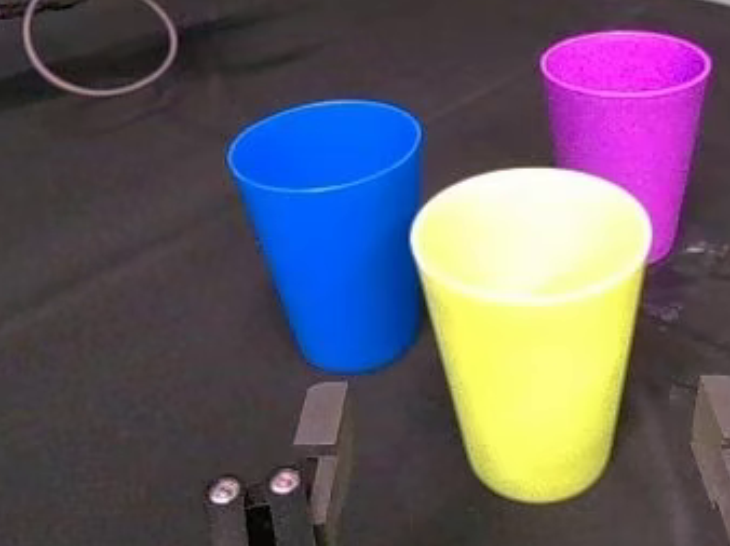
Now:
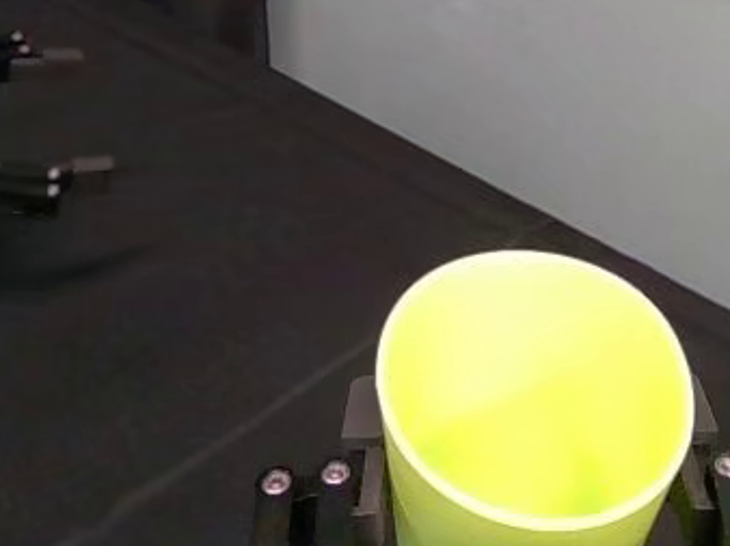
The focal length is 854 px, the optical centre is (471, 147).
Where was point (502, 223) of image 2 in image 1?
[629, 1]
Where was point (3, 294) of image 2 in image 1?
[222, 74]
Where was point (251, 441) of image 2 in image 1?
[427, 127]
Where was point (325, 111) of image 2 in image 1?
out of view
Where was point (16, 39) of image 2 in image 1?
out of view
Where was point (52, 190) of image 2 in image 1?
out of view
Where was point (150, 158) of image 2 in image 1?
out of view
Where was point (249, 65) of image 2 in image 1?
out of view
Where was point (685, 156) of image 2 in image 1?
out of view
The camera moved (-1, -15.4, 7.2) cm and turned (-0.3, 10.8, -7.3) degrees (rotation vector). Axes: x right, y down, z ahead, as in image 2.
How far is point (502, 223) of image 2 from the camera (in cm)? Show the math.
Match in image 1: (629, 1)
Lens distortion: small
Without the rotation = (629, 1) rotated by (0.3, -10.8, 7.3) degrees = (484, 10)
Shift in y = 10 - 223 = -213 px
Pixels from centre = 10 - 147 = -137 px
Depth = (focal length × move down - pixels from centre × move ahead) / shift = (854 × (-15.4) - (-137) × 7.2) / (-213) = (-13151.6 - (-986.4)) / (-213) = -12165.2 / (-213) = 57.1 cm
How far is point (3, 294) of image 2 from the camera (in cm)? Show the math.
Match in image 1: (222, 74)
Lens distortion: small
Without the rotation = (222, 74) rotated by (0.3, -10.8, 7.3) degrees = (48, 19)
Shift in y = 19 - 294 = -275 px
Pixels from centre = 19 - 147 = -128 px
Depth = (focal length × move down - pixels from centre × move ahead) / shift = (854 × (-15.4) - (-128) × 7.2) / (-275) = (-13151.6 - (-921.6)) / (-275) = -12230 / (-275) = 44.5 cm
